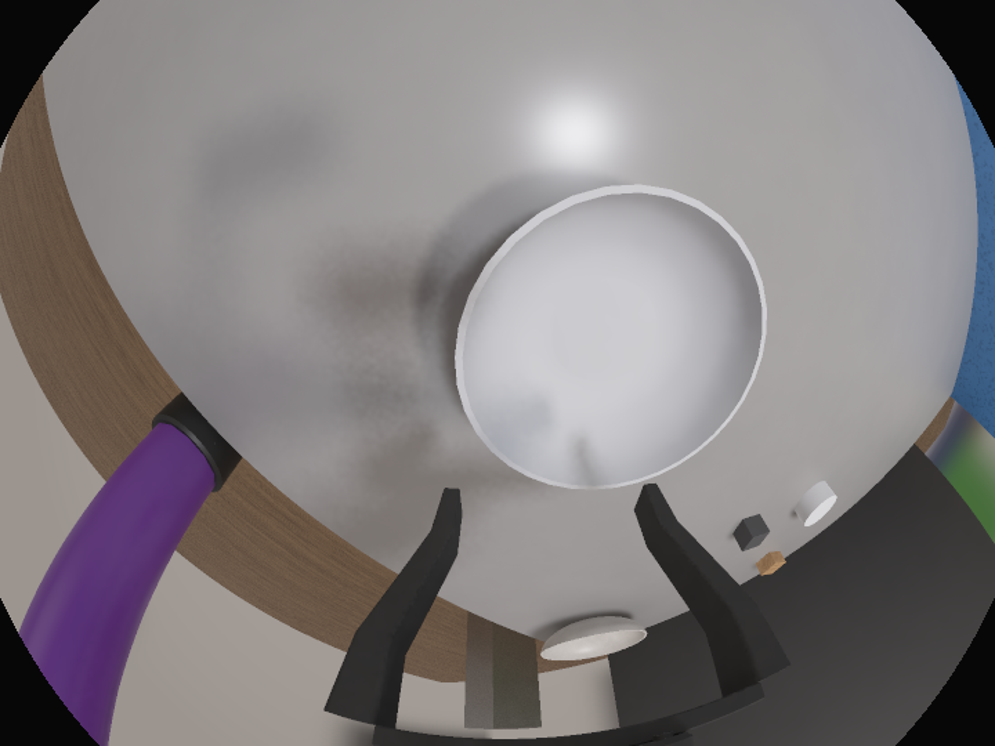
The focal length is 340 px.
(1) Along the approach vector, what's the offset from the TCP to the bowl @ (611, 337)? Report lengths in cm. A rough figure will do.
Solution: 7 cm forward.
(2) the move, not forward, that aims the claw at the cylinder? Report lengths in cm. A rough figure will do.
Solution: It needs 35 cm to the right and 15 cm down.
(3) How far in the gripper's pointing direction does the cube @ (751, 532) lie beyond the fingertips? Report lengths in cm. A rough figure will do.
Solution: 7 cm along the approach axis.
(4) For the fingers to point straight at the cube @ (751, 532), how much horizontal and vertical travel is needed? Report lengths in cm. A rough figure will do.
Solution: 24 cm to the right and 16 cm down should do it.
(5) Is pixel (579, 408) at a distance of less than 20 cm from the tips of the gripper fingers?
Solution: Yep
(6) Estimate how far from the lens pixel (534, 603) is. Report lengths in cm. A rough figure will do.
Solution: Roughly 34 cm.
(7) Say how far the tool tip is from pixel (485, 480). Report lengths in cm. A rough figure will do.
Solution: The fingertips are 11 cm from pixel (485, 480).
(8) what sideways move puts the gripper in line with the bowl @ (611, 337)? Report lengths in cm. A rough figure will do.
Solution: Close to 4 cm to the right.
